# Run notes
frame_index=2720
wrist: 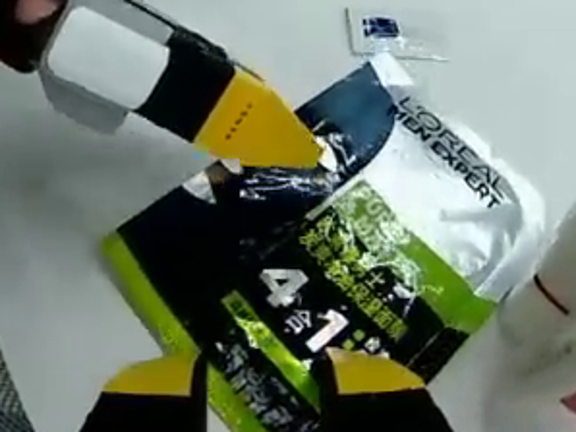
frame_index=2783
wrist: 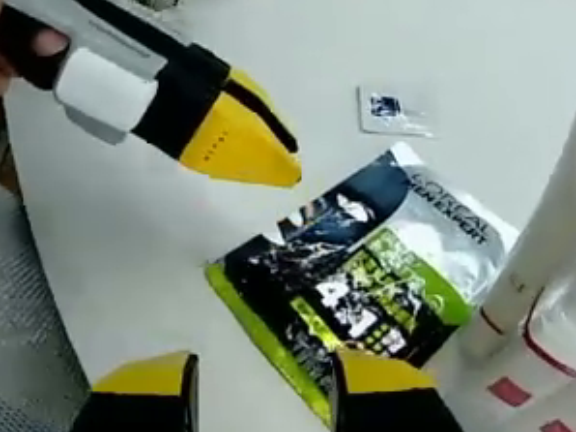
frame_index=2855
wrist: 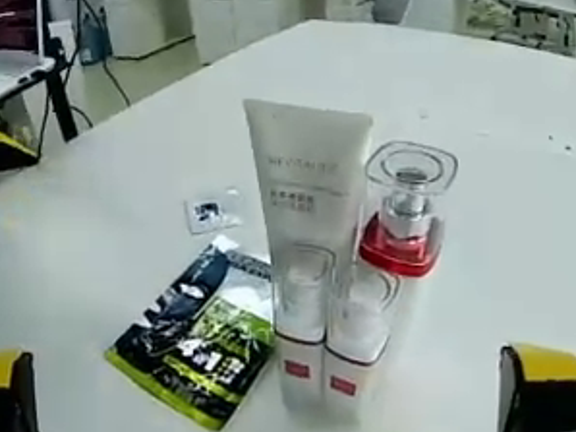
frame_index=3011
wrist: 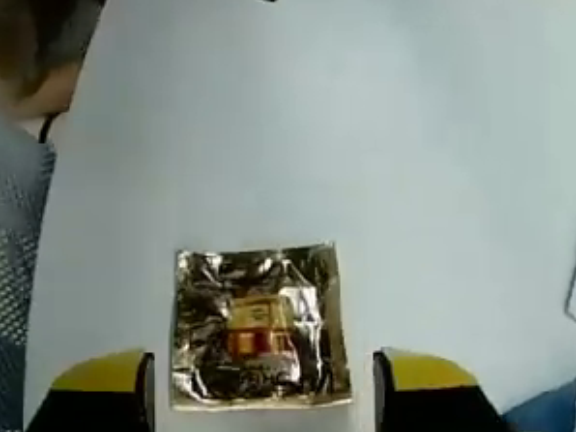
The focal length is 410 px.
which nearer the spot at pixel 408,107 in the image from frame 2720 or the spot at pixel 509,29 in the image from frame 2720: the spot at pixel 408,107 in the image from frame 2720
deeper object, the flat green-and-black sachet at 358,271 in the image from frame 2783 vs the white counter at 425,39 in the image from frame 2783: the white counter
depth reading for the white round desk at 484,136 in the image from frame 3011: 202mm
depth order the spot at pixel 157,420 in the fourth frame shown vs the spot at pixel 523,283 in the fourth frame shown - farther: the spot at pixel 523,283 in the fourth frame shown
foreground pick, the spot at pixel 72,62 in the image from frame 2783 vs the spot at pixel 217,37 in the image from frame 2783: the spot at pixel 72,62 in the image from frame 2783
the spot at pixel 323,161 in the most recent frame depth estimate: 186mm
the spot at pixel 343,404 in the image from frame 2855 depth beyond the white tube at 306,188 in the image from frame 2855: 34mm
